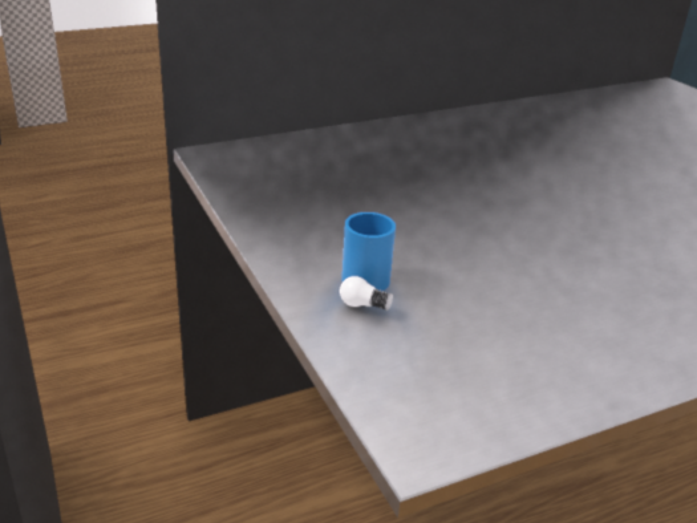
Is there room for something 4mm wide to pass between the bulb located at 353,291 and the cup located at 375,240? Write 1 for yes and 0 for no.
1
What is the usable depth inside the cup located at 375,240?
Around 94mm.
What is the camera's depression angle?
Around 33°.
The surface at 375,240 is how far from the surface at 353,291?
Around 78mm.
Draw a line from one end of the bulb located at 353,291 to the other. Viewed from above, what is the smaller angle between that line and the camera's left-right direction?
Around 24°.
